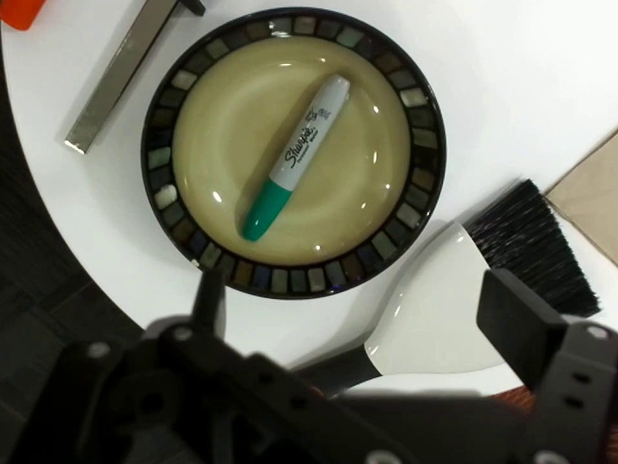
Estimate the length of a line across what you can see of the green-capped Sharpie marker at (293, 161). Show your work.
Actual size ≈ 13.6 cm
Edges: (248, 240), (343, 77)
Apparent size = √((343 - 248)² + (240 - 77)²) = 189 px
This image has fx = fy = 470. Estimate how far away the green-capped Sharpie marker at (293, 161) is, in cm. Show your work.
Distance = focal length · actual size / apparent size = 470 · 13.6 / 189 = 33.8 cm
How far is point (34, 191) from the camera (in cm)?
112.8
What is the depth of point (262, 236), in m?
0.37
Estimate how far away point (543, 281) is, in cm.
40.9
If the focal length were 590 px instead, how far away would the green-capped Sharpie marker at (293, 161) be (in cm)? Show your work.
Distance = focal length · actual size / apparent size = 590 · 13.6 / 189 = 42.5 cm
